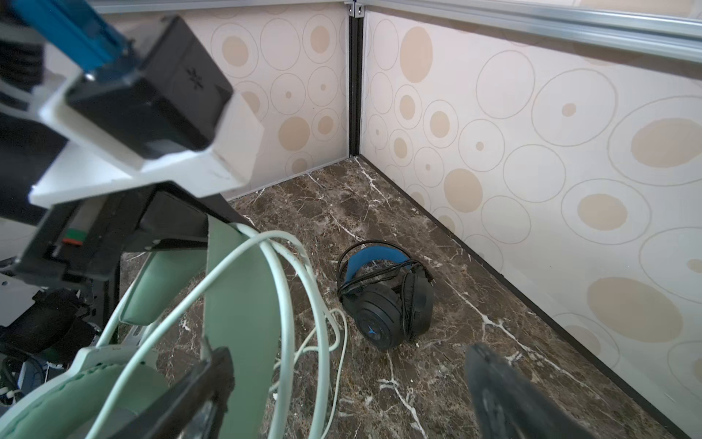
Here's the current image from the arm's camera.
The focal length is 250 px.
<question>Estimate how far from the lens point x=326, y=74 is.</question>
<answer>about 72.7 cm</answer>
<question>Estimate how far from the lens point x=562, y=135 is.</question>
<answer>about 39.3 cm</answer>
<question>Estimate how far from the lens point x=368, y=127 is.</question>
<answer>about 82.5 cm</answer>
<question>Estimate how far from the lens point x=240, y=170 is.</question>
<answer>about 8.5 cm</answer>
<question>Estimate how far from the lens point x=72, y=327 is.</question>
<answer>about 41.1 cm</answer>
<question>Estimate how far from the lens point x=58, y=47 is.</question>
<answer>about 6.4 cm</answer>
